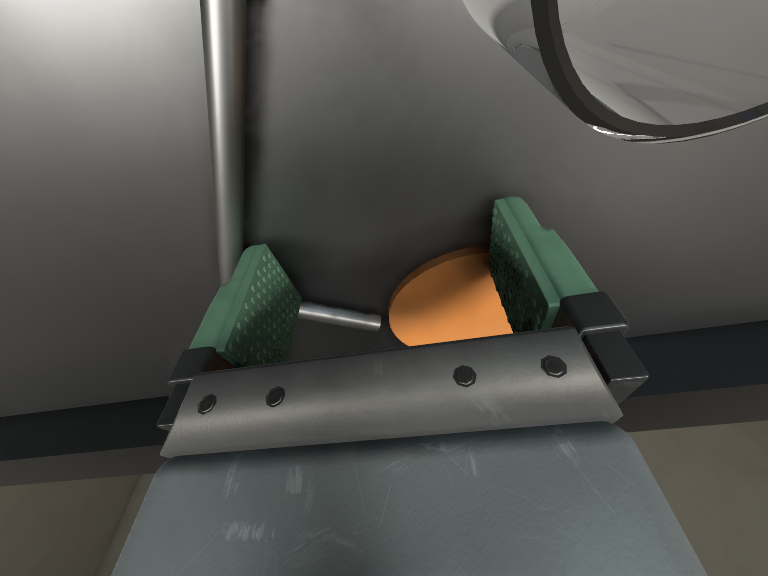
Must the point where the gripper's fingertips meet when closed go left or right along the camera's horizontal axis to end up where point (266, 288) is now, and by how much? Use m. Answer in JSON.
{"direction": "left", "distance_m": 0.047}

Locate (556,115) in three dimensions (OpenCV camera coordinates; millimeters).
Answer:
(57, -57, 94)

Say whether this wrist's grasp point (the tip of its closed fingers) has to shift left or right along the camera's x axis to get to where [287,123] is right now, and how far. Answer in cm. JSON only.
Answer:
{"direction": "left", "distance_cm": 3.1}

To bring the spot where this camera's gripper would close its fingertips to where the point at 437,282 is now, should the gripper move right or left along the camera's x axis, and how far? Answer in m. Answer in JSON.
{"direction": "right", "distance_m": 0.027}

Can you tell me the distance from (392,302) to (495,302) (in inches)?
2.23

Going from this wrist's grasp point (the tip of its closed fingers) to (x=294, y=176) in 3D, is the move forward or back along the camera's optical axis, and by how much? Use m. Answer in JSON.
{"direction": "back", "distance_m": 0.024}

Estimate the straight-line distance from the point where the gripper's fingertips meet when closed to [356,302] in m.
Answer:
0.04

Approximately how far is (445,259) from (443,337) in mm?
66

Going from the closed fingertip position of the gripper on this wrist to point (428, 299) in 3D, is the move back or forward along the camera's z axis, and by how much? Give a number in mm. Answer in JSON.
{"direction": "forward", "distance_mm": 24}

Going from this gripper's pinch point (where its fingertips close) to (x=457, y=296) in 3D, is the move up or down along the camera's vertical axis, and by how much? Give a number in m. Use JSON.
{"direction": "down", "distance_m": 0.019}

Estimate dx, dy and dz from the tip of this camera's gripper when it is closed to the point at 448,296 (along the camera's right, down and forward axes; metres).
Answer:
(0.035, 0.019, 0.022)

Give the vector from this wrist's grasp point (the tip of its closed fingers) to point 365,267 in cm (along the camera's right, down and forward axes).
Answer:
(-0.9, 0.4, 1.3)

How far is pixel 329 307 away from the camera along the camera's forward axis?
0.525 ft

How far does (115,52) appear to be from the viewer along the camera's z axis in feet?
0.26

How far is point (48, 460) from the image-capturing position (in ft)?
0.81

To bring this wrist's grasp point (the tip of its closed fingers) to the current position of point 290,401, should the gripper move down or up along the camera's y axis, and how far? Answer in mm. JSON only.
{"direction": "down", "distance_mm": 40}

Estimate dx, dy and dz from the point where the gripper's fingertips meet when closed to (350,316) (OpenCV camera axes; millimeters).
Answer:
(-18, 31, 31)

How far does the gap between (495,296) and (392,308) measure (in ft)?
0.18

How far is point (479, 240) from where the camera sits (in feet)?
0.43

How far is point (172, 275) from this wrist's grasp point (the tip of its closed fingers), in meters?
0.11
